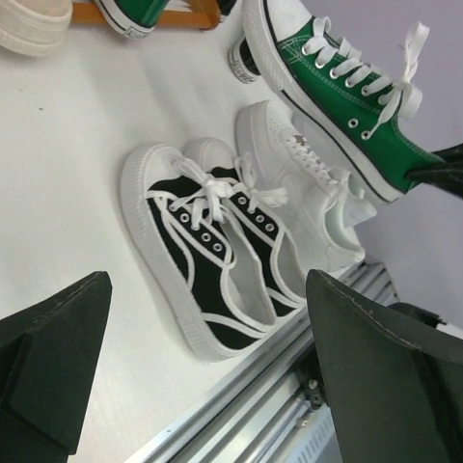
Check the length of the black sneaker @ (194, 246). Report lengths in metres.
The span of the black sneaker @ (194, 246) along its longest direction is 0.236 m.

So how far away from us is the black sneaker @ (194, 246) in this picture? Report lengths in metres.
The camera is separated from the black sneaker @ (194, 246) by 0.373 m.

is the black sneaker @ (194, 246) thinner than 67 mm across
nope

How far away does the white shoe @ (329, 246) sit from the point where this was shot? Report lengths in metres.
From the viewpoint of this photo, the white shoe @ (329, 246) is 0.500 m away.

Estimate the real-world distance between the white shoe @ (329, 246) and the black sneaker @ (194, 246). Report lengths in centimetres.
The white shoe @ (329, 246) and the black sneaker @ (194, 246) sit about 21.7 cm from each other.

